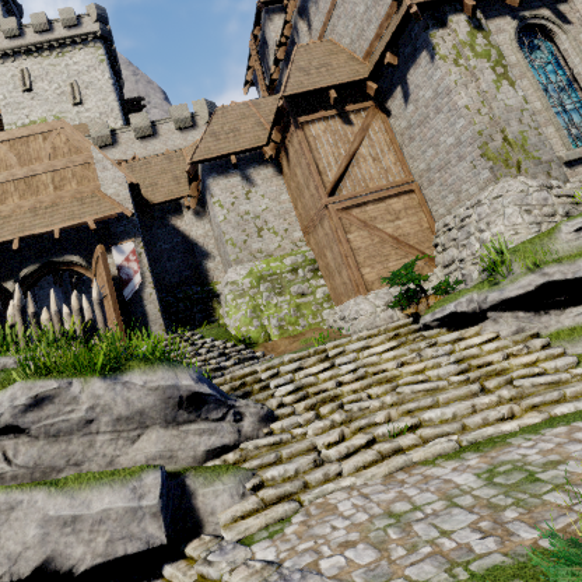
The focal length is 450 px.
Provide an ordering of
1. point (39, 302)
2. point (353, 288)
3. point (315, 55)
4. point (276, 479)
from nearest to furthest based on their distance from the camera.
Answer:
point (276, 479)
point (353, 288)
point (315, 55)
point (39, 302)

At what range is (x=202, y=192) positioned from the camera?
1823 centimetres

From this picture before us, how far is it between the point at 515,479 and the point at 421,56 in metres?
10.8

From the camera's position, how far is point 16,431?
21.6ft

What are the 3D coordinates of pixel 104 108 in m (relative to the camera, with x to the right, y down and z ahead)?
(-16.40, -16.06, 36.09)

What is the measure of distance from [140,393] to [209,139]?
12.0 metres

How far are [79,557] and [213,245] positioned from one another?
1369cm

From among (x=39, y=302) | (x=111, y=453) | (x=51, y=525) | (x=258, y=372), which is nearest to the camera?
(x=51, y=525)

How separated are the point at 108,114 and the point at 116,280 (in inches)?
1093

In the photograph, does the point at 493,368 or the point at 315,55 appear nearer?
the point at 493,368

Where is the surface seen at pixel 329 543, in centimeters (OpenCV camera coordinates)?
(40, 291, 568)

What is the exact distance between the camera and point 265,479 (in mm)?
7599

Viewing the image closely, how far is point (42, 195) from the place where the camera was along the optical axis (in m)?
14.8

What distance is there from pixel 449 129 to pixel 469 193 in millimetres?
1810

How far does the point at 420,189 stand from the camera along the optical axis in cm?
1430

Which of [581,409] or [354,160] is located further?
[354,160]

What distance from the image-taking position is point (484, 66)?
11629mm

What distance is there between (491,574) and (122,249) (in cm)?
1345

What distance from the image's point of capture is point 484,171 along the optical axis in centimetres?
1166

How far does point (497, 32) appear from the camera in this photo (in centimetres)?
1218

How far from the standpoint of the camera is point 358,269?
13.4 m

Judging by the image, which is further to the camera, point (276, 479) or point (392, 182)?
point (392, 182)

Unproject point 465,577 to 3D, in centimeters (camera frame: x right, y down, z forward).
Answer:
(145, 242, 435)
